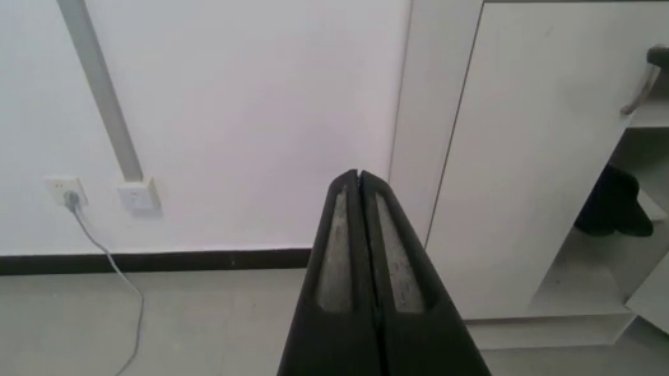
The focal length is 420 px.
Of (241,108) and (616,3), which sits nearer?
(616,3)

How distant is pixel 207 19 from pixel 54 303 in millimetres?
720

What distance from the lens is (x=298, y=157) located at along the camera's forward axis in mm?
828

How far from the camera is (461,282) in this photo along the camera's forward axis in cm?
71.5

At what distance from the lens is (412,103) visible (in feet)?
2.236

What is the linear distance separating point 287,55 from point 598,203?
588mm

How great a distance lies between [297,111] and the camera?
2.526ft

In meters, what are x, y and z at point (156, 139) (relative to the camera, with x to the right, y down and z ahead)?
(-0.336, -0.090, 0.779)

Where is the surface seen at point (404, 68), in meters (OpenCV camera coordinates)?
(0.117, -0.202, 0.721)

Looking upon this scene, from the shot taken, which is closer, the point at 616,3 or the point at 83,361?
the point at 616,3

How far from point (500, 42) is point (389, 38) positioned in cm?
28.2

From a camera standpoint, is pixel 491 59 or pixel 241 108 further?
pixel 241 108

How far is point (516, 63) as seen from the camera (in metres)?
0.472

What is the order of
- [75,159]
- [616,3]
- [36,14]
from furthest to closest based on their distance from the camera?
[75,159] → [36,14] → [616,3]

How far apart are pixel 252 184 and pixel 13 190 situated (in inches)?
18.90

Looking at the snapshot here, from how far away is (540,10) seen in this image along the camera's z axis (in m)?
0.440

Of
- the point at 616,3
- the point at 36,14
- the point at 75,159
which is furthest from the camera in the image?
the point at 75,159

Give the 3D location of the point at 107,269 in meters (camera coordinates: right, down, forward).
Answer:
(-0.536, 0.192, 0.962)

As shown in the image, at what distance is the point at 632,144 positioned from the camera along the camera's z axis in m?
0.807

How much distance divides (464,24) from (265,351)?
2.310 ft

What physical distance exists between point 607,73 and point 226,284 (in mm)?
825

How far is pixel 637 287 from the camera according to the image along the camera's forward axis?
2.547 feet

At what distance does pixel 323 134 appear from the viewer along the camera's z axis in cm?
80.3
